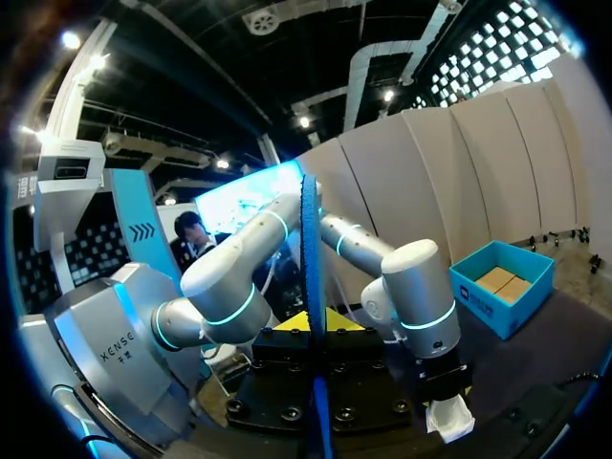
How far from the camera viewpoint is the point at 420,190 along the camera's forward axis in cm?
168.8

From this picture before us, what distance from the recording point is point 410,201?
174.2 cm

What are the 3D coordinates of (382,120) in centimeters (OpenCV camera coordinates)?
(58.9, -108.1, 162.2)

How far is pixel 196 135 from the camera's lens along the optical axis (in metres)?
4.22

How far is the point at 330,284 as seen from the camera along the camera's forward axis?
2220mm

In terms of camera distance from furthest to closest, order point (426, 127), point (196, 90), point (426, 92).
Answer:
point (426, 92), point (196, 90), point (426, 127)

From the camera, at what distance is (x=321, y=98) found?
4.67 m

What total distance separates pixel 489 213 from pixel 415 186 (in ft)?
3.68

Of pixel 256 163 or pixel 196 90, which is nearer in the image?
pixel 196 90

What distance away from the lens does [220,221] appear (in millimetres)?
1652

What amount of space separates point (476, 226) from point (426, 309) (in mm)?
2245

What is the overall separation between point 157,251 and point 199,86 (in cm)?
352.0

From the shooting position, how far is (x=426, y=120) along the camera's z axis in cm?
155.1

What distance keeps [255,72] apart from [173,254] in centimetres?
410.5

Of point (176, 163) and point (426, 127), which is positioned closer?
point (426, 127)

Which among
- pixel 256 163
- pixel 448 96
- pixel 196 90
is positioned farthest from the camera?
pixel 256 163

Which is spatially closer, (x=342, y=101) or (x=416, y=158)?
(x=416, y=158)

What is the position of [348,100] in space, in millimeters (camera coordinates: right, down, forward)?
(807, -3761, 4695)

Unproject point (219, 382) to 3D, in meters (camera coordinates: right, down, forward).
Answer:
(-1.042, 1.537, 1.480)

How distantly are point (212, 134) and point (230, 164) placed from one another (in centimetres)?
115.5

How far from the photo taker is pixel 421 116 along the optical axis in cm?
153.5

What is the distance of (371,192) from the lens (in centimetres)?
184.5

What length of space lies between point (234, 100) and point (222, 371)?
214.00 inches
